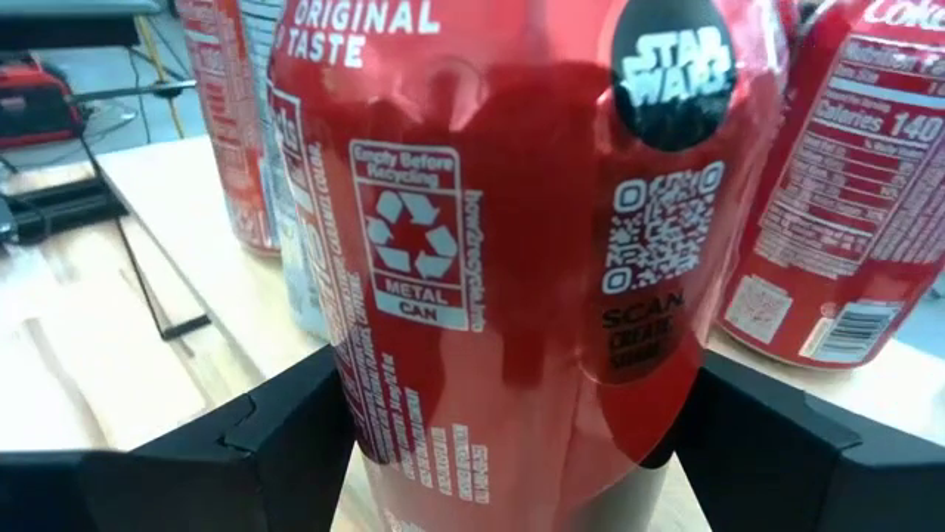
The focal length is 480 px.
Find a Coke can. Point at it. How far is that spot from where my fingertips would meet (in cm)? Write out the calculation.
Where the fingertips would meet: pixel (514, 350), depth ≈ 10.9 cm
Coke can: pixel (526, 138), depth ≈ 4.9 cm
Forward = object depth - fingertip depth = 4.9 - 10.9 = -6.0 cm
Right of the fingertips ≈ -0.5 cm
Down from the fingertips ≈ -3.2 cm
Distance = √(forward² + right² + down²) = √((-6.0)² + (-0.5)² + (-3.2)²) = 6.8 cm
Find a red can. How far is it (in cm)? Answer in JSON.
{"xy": [842, 263], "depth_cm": 14.2}
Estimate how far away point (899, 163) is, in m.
0.124
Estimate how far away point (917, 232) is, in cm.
13.2
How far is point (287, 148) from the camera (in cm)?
6.3
